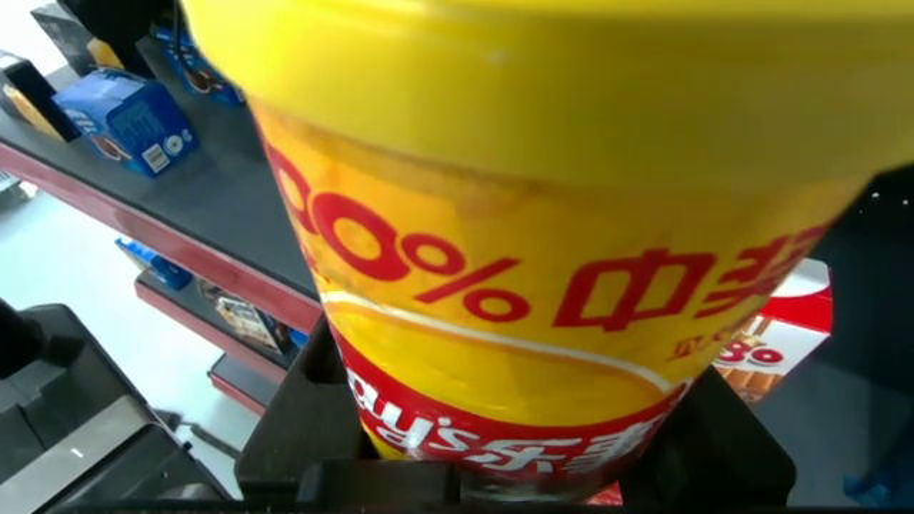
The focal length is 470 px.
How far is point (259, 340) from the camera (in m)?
0.88
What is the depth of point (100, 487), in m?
0.44
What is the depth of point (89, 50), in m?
0.70
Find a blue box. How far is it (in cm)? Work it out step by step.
Position in the image: (122, 109)
Endpoints: (91, 73), (170, 163)
Span in pixels = √((170 - 91)² + (163 - 73)²) = 120 px
True span ≈ 14.2 cm
Depth = focal length · true span / span in pixels = 470 · 14.2 / 120 = 55.6 cm
